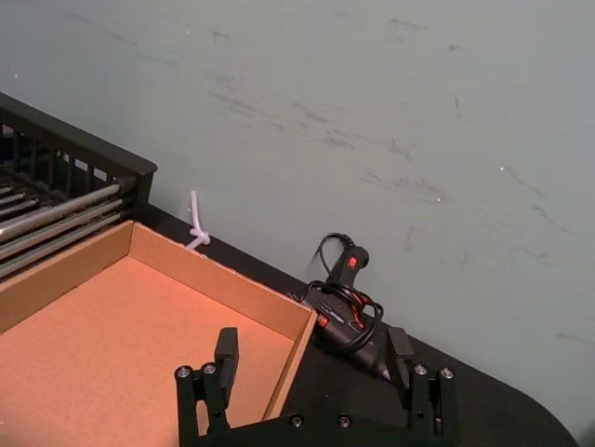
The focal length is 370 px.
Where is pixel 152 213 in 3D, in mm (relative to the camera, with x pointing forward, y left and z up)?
(451, 183, 19)

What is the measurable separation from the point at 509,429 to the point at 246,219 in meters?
0.341

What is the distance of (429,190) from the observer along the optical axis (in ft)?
1.190

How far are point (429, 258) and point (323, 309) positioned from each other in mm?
132

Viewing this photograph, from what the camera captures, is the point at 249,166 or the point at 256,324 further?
the point at 249,166

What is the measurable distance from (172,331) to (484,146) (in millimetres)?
321

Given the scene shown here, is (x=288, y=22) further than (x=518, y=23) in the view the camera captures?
Yes

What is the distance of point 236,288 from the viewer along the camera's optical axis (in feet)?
1.123

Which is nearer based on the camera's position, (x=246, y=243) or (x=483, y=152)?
(x=483, y=152)

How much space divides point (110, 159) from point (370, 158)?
0.251 m

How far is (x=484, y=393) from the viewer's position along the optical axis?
0.374m

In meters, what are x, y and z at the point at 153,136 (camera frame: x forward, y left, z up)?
(0.437, 0.175, 0.111)

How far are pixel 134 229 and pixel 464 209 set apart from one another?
1.057ft

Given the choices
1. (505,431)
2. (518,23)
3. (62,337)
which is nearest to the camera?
(62,337)

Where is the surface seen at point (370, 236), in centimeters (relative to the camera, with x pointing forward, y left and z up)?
(39.7, -7.6, -0.8)

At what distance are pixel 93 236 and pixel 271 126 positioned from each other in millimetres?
202

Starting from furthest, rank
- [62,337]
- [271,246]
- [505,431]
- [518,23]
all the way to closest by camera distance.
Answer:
[271,246]
[505,431]
[518,23]
[62,337]

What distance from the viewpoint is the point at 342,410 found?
0.297 meters

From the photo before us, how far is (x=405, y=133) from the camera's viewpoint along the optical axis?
0.350 m

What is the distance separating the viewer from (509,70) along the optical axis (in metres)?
0.309

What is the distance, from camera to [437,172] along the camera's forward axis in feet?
1.163

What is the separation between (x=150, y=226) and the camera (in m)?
0.426

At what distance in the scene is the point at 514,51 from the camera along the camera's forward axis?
30.3 cm
